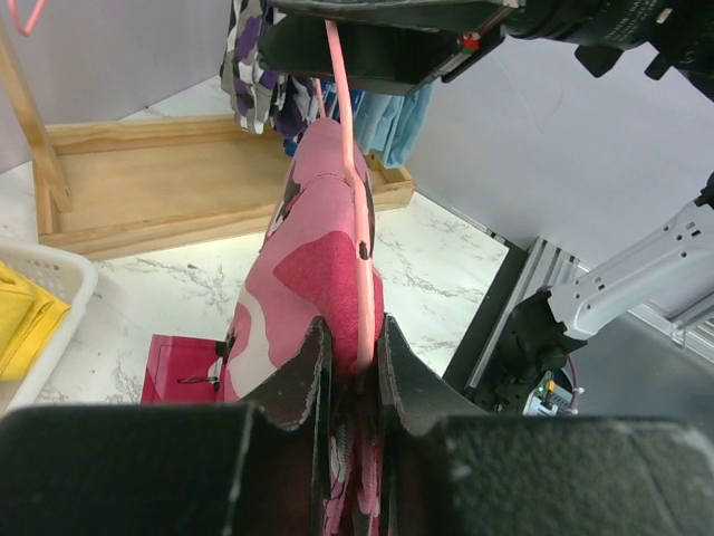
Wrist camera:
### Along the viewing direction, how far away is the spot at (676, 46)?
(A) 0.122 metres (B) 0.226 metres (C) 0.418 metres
B

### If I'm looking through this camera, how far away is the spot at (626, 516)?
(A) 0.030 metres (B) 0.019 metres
A

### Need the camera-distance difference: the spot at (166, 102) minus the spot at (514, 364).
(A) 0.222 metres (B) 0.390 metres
A

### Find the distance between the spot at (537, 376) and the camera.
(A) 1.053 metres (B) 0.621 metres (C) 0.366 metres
B

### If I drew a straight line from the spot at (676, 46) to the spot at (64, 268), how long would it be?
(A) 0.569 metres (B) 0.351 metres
A

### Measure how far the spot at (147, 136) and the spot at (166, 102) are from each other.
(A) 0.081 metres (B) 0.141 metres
B

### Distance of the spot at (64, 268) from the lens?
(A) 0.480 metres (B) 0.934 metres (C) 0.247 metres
A

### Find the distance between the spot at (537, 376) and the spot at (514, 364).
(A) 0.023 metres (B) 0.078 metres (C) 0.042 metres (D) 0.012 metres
C

